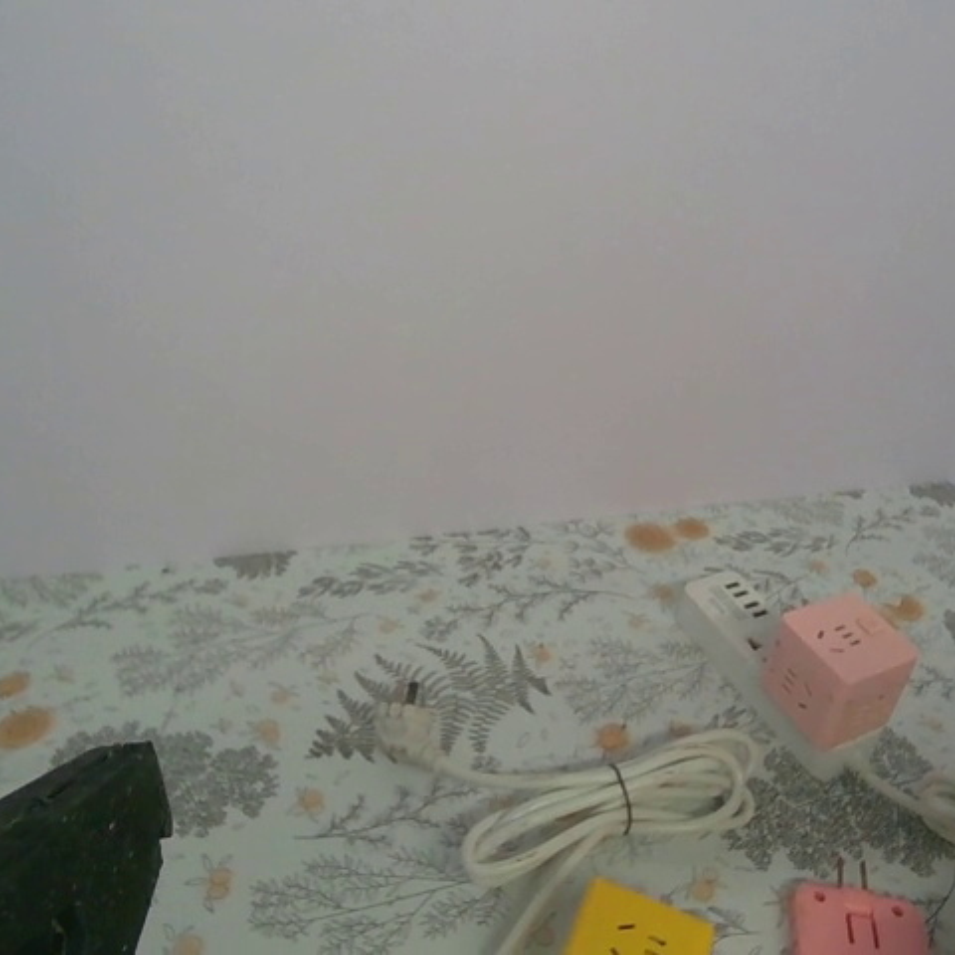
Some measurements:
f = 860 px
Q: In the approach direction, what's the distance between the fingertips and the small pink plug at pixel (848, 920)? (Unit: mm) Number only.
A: 229
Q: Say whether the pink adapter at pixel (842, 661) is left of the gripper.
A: No
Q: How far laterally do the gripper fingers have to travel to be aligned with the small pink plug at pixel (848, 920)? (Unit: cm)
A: 14.9 right
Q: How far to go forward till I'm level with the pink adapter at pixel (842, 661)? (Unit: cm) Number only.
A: 32.3
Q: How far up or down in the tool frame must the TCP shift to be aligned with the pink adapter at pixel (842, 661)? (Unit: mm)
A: 226 down
